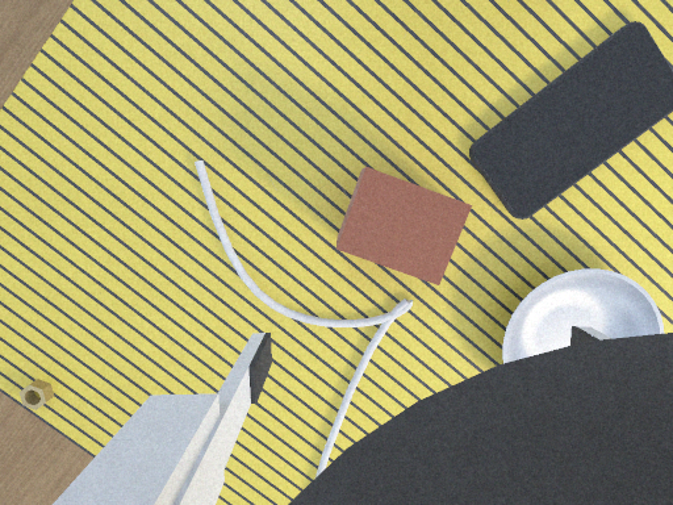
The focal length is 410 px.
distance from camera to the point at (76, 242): 12 in
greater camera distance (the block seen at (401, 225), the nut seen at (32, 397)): the nut
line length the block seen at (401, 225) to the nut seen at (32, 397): 13 in
